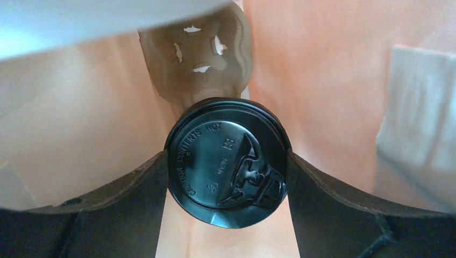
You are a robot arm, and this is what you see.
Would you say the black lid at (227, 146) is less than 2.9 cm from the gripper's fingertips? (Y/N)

Y.

